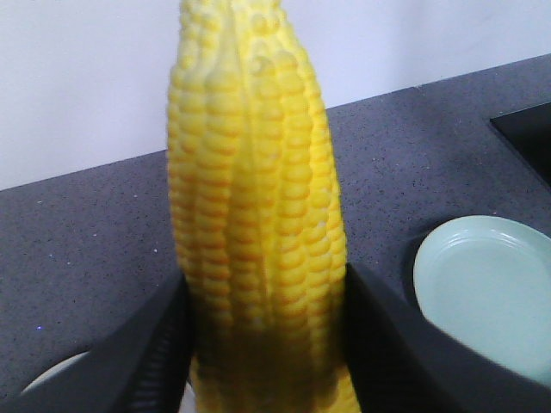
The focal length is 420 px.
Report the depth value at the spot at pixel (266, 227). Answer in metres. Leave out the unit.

0.092

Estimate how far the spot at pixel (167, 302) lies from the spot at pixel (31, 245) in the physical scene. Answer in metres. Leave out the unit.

0.447

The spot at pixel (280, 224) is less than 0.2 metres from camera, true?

Yes.

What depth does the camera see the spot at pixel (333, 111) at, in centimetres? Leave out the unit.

61.2

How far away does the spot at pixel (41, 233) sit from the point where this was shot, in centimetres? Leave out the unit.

48.1

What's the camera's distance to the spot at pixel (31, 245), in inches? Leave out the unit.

18.6

